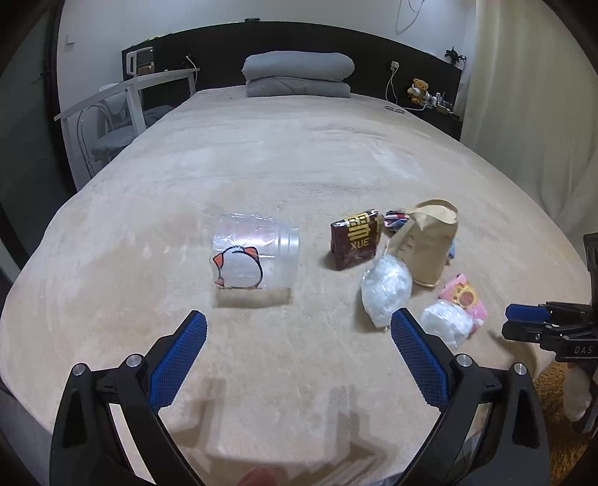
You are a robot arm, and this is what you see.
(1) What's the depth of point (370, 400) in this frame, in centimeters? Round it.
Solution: 16 cm
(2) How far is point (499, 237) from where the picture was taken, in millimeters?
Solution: 324 mm
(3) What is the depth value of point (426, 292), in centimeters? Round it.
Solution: 22 cm
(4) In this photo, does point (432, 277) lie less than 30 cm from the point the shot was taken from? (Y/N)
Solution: Y
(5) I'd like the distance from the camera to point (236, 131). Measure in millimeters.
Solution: 527 mm
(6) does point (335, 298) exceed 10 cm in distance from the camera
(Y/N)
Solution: Y
